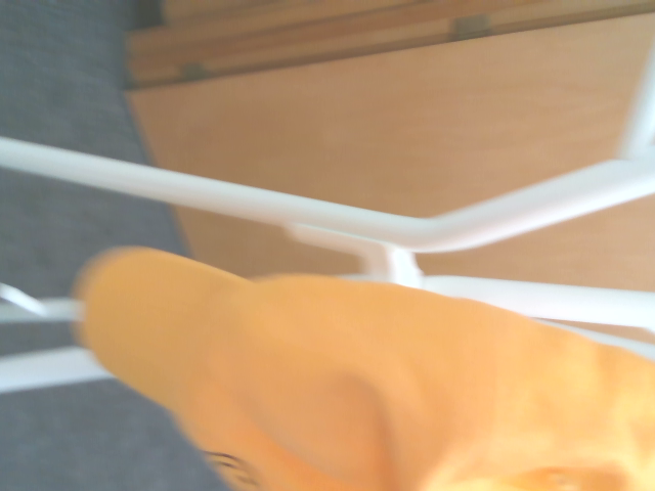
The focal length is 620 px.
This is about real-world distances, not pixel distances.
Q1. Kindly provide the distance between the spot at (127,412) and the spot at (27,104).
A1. Roughly 1.0 metres

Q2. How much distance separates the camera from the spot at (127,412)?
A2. Roughly 2.0 metres

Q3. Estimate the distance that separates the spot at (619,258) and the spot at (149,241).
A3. Roughly 1.5 metres

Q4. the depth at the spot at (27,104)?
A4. Roughly 1.8 metres

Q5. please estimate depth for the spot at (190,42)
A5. Roughly 2.1 metres

